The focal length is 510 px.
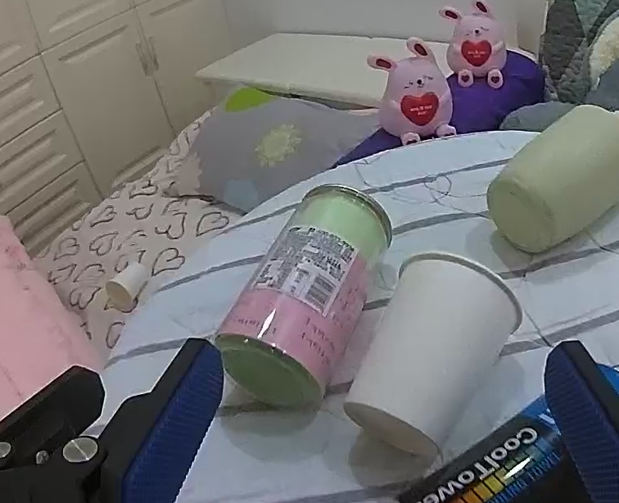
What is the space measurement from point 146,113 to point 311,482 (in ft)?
6.154

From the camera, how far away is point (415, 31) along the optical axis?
137.4 centimetres

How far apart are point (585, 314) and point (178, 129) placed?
1.946 m

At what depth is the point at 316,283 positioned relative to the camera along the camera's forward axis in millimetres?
273

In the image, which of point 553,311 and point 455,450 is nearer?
point 455,450

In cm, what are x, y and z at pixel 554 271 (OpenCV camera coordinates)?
(16.2, 1.5, 30.9)

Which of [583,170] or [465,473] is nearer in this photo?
[465,473]

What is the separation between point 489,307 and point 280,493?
0.472ft

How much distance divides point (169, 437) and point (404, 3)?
1.489m

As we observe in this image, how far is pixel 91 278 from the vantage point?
1176mm

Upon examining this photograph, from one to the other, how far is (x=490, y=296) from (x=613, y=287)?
0.377 ft

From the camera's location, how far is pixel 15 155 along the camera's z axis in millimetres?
1547

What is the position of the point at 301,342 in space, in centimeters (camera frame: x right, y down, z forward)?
(-0.4, 4.5, 25.1)

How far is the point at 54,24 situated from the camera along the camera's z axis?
1476mm

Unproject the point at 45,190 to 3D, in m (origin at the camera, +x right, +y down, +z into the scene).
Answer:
(-0.981, -0.205, 1.673)

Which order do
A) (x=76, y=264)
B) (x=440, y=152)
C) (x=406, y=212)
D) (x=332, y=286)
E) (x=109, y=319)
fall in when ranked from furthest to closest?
(x=76, y=264) → (x=109, y=319) → (x=440, y=152) → (x=406, y=212) → (x=332, y=286)

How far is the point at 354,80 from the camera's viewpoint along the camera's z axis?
4.067 ft

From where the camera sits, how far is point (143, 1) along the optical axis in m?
1.684

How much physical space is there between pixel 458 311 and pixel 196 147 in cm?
119.1

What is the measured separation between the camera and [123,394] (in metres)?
0.313

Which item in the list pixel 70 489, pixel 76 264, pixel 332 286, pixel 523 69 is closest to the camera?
pixel 70 489

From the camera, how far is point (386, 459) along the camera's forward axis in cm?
24.4

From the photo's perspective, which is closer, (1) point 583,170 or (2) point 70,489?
(2) point 70,489
